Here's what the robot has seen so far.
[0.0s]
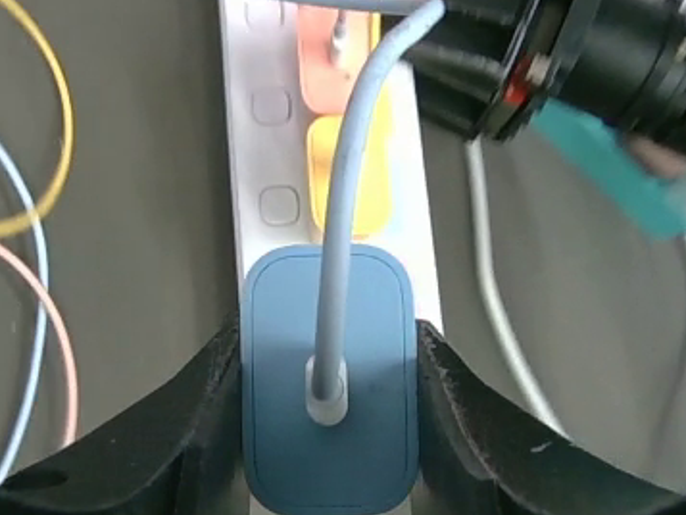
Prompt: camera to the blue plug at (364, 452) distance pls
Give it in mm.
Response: Roughly 117 mm.

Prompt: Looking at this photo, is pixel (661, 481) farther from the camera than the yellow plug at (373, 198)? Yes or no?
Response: Yes

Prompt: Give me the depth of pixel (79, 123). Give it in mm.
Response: Looks like 291 mm.

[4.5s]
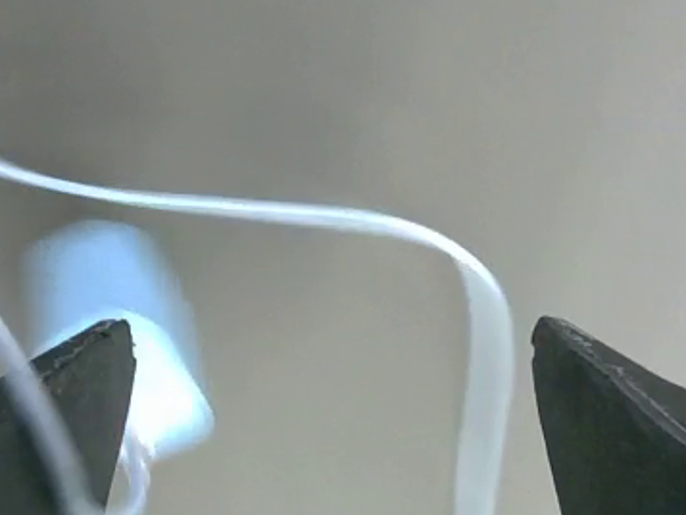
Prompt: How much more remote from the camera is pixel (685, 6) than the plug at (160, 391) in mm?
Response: My estimate is 74 mm.

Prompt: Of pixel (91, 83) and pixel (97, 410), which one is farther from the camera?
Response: Pixel (91, 83) lies farther out.

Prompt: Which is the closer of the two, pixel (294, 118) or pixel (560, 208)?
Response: Pixel (294, 118) is nearer.

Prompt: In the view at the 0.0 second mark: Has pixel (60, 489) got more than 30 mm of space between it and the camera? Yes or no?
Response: Yes

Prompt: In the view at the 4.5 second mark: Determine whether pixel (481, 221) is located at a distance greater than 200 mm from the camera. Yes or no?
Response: Yes

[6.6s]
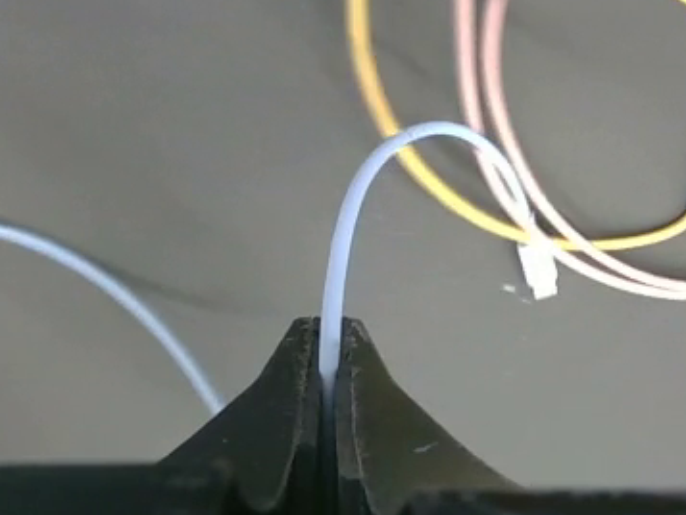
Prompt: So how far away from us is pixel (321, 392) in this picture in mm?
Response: Depth: 106 mm.

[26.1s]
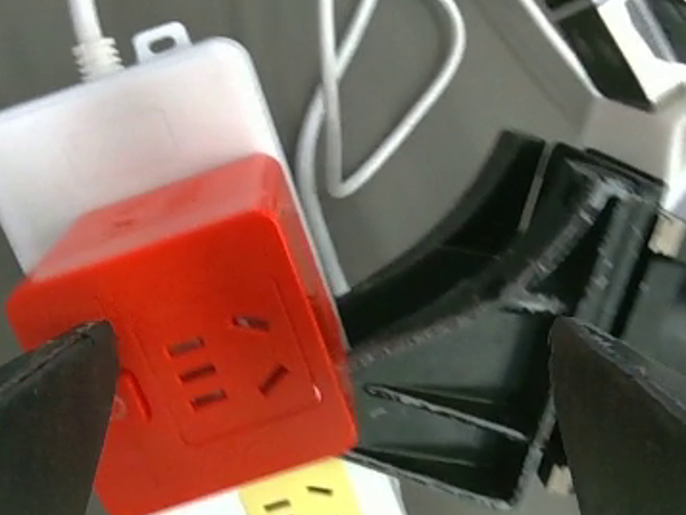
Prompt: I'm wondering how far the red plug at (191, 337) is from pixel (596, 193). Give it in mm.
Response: Best guess: 108 mm.

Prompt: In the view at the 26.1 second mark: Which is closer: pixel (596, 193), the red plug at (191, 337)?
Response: The nearer one is the red plug at (191, 337).

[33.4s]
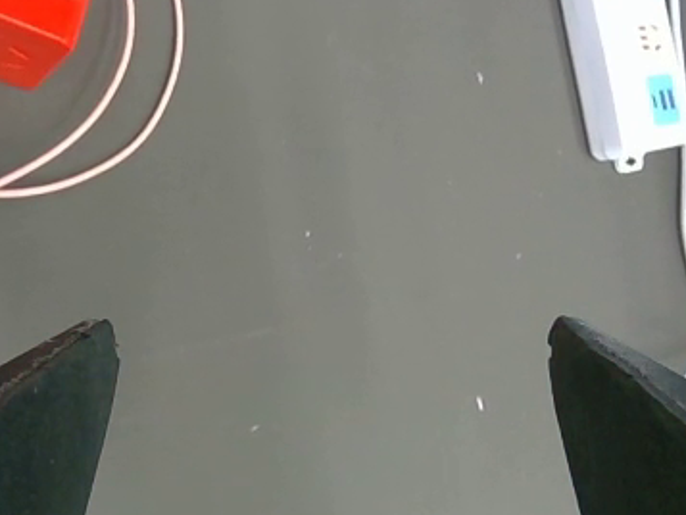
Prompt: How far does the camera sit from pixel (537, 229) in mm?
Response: Roughly 458 mm.

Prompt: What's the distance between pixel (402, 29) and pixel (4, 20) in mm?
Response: Close to 228 mm.

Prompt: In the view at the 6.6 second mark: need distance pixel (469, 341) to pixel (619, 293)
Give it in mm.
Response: Just about 47 mm.

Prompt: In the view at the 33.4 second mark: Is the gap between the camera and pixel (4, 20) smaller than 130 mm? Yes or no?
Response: No

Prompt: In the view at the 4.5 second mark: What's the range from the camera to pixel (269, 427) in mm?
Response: It's 254 mm away.

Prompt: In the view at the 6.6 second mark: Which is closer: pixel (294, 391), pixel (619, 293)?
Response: Pixel (294, 391) is the nearer one.

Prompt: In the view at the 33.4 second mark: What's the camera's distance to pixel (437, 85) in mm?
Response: Roughly 416 mm from the viewpoint.

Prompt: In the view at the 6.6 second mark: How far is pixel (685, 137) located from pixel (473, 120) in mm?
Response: 59 mm or so.

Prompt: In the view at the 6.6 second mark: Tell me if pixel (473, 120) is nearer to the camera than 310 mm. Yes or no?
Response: Yes

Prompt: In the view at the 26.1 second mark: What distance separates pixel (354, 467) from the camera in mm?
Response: 228 mm from the camera.

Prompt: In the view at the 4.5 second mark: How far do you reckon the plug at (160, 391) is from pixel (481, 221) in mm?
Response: approx 129 mm

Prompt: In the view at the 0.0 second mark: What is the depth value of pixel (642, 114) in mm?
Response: It's 323 mm away.

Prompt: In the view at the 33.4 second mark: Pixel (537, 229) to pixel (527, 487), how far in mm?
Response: It's about 151 mm.

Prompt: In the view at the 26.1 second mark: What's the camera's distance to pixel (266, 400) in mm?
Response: The depth is 155 mm.

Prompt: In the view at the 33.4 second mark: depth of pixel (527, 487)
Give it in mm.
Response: It's roughly 437 mm from the lens.

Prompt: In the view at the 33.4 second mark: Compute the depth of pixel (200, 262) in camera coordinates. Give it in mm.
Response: Estimated at 325 mm.

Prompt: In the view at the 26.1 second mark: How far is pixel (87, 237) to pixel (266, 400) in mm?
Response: Estimated: 55 mm.

